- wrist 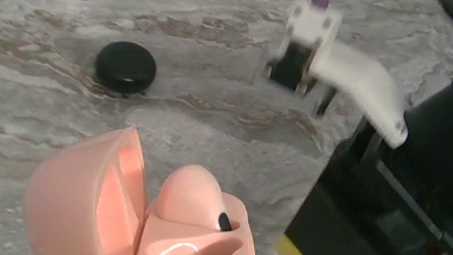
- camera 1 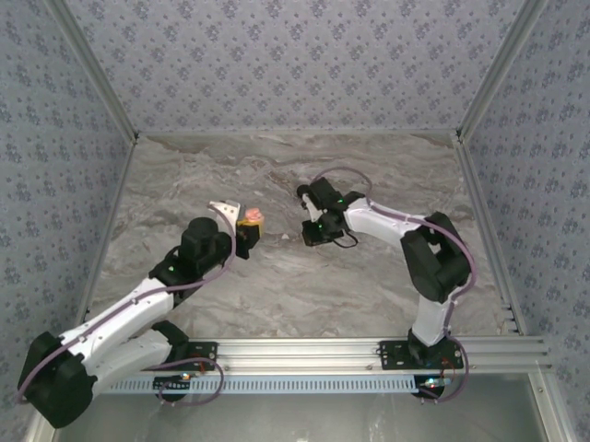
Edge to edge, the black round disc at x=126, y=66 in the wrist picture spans 1.9 inches.
